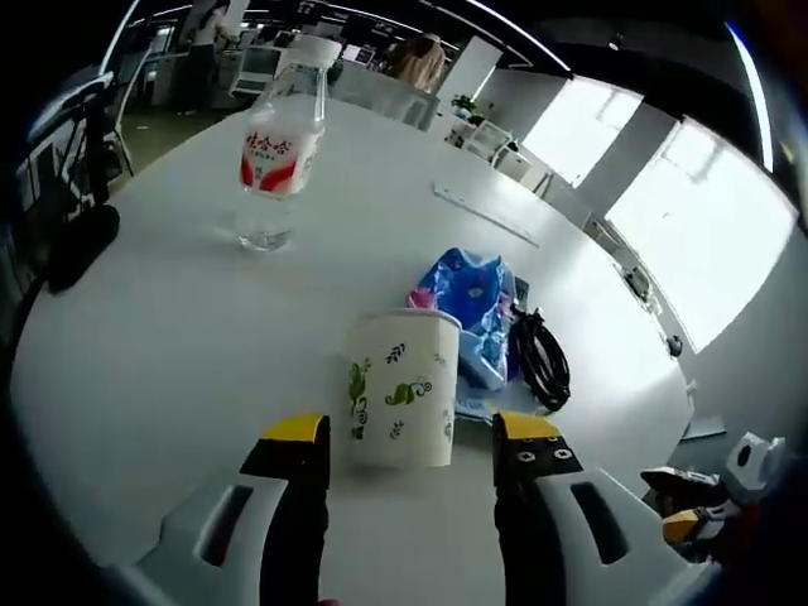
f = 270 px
Prompt: 2.3 cm wide hole, the paper cup pass or not
Response: no

